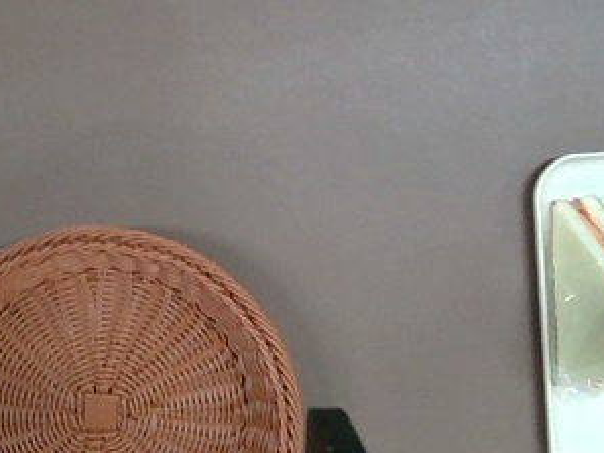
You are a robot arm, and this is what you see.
camera to the empty basket at (102, 421) distance pls
In centimetres, please. No need to be exact. Answer in a sentence.
In this image, the depth of the empty basket at (102, 421) is roughly 61 centimetres.
How far is pixel (342, 391) located from the empty basket at (102, 421), in centimetres? No need to be exact. Answer in a sentence.
The distance of pixel (342, 391) from the empty basket at (102, 421) is about 19 centimetres.
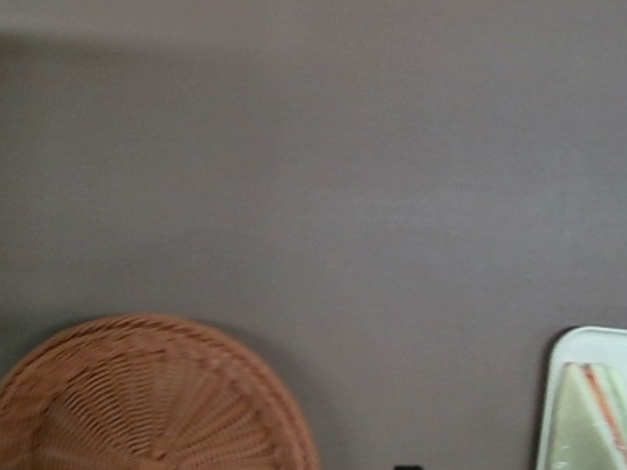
camera to pixel (115, 139) distance pls
In centimetres, please. No need to be exact. Answer in a sentence.
In this image, the depth of pixel (115, 139) is roughly 56 centimetres.
How far is pixel (626, 98) located from pixel (160, 382), in centimetres? No need to be exact. Answer in a sentence.
The distance of pixel (626, 98) from pixel (160, 382) is about 49 centimetres.
